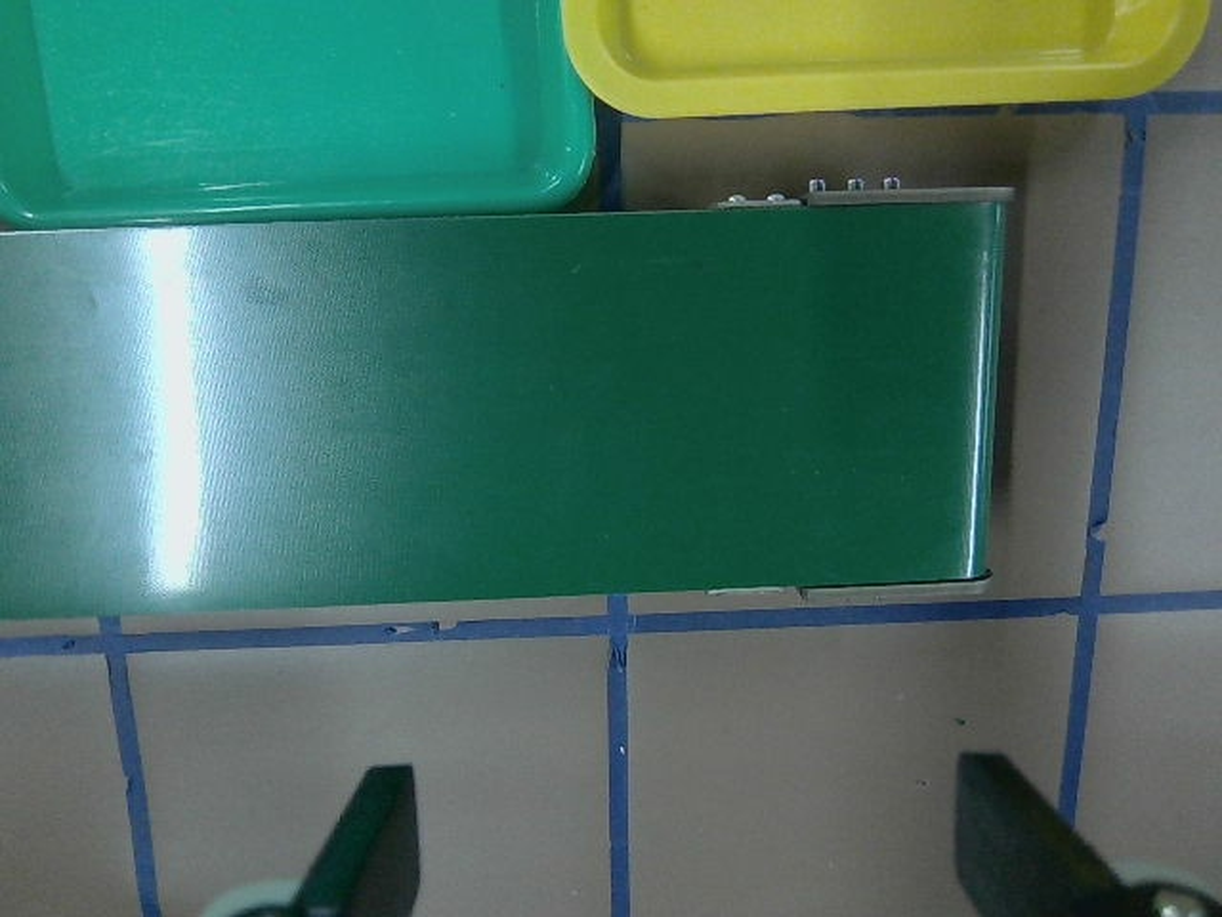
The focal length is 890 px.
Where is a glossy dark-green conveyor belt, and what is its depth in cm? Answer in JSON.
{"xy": [291, 415], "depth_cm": 34.0}
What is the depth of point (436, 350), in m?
0.337
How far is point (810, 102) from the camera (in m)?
0.360
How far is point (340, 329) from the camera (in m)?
0.334
